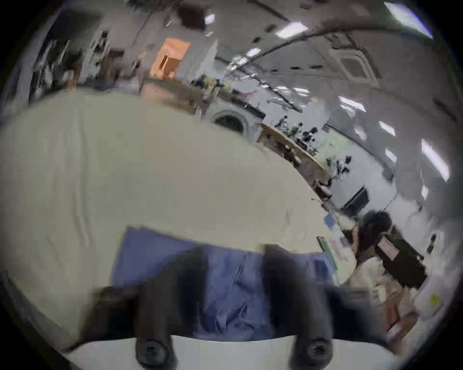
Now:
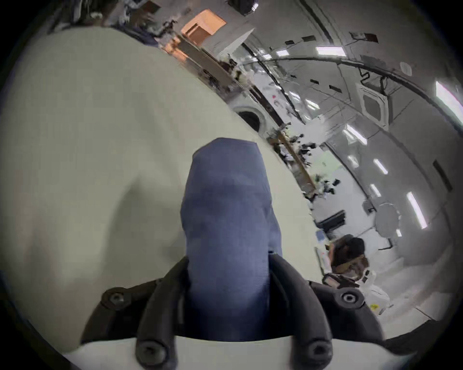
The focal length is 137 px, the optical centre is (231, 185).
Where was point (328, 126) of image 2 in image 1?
[324, 106]
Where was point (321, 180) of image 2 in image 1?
[333, 163]
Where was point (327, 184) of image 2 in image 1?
[340, 164]
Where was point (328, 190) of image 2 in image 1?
[342, 170]
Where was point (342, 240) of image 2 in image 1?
[365, 219]
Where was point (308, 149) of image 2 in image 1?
[310, 135]
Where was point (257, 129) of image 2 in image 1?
[241, 130]
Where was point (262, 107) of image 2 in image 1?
[235, 106]
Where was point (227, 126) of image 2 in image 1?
[171, 132]
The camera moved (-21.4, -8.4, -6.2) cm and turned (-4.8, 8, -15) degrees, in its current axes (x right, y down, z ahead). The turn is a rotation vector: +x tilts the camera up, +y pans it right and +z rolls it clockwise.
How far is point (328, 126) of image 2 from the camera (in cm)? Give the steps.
In image 1: (324, 106)
Lens distortion: too large to triangulate
Depth ≈ 536.5 cm
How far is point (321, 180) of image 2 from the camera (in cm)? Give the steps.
In image 1: (333, 163)
Lens distortion: too large to triangulate
Depth ≈ 387.2 cm
